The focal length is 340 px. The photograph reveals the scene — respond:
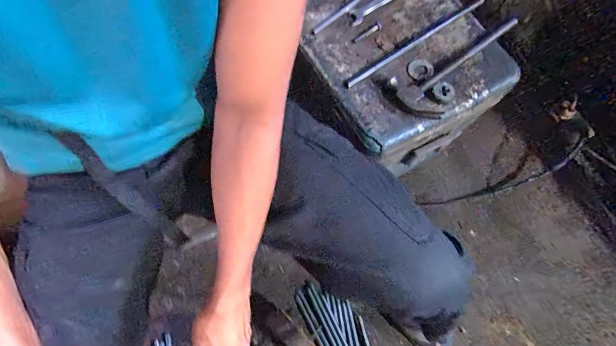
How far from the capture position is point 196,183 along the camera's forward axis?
1.514ft

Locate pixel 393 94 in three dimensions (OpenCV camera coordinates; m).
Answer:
(0.144, -0.134, 0.593)

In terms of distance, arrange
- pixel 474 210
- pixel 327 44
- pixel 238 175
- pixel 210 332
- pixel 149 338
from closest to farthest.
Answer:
pixel 238 175 → pixel 210 332 → pixel 327 44 → pixel 149 338 → pixel 474 210

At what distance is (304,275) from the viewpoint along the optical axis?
33.10 inches

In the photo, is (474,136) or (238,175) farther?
(474,136)

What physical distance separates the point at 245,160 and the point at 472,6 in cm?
57.6

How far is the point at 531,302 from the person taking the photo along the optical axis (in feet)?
2.861

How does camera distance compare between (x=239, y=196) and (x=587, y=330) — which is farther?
(x=587, y=330)

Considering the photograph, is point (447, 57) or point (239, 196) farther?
point (447, 57)

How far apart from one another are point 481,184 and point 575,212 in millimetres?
225

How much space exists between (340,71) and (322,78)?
32 millimetres

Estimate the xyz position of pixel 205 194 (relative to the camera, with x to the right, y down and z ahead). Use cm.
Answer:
(-15.1, 3.2, 48.4)

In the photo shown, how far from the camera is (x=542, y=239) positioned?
939 millimetres

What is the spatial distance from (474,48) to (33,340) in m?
0.756

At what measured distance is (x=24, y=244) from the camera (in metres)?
0.440

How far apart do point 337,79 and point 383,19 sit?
16.2 cm

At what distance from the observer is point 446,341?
809mm

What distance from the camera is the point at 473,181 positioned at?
41.46 inches

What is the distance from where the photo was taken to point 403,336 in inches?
31.50

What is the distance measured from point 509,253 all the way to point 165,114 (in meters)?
0.984

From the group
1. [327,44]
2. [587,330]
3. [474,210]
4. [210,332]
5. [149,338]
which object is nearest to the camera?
[210,332]

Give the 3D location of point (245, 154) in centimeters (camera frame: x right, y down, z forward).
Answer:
(-6.7, -2.0, 35.5)

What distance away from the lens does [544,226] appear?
0.938 meters
